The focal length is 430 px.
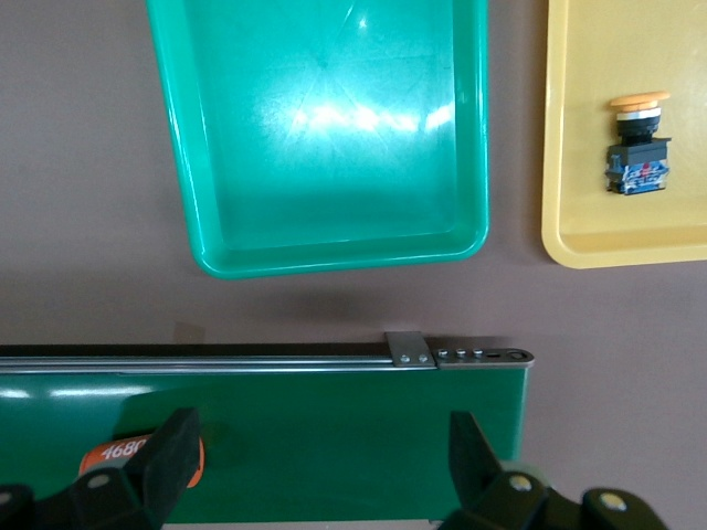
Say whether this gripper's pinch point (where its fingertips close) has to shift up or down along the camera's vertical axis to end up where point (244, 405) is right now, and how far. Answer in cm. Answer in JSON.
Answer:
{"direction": "down", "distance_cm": 5.4}

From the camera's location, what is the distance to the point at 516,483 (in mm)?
104

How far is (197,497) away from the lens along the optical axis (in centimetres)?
37.0

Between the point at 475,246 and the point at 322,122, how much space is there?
0.167m

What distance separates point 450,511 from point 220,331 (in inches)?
10.45

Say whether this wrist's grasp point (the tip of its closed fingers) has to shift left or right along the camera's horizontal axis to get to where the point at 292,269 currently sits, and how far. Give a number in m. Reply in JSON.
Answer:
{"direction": "left", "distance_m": 0.044}

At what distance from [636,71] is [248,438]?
1.458 ft

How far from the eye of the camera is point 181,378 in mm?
344

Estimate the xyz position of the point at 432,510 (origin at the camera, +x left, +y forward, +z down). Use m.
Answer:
(-0.068, 0.377, 0.217)

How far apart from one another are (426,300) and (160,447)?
0.304 m

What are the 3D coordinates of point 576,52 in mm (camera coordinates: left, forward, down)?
(-179, 344, -175)

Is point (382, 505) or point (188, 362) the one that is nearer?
point (188, 362)

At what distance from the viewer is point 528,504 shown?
97 millimetres

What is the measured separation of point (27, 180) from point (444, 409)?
40.7 cm

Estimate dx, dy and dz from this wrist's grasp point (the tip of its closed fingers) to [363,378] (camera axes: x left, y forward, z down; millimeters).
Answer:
(-17, 181, 30)

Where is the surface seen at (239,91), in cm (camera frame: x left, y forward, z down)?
(9.7, 35.0, -14.5)

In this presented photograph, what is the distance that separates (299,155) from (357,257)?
10.0cm

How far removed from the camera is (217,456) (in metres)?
0.361

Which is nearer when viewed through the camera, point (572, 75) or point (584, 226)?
point (572, 75)

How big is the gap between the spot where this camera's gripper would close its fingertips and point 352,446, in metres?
0.217

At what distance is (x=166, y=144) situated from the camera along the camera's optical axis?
0.360 metres

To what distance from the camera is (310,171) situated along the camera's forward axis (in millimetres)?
367

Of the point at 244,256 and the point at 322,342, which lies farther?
the point at 322,342

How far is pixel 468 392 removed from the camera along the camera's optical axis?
351 millimetres

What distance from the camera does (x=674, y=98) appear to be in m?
0.356
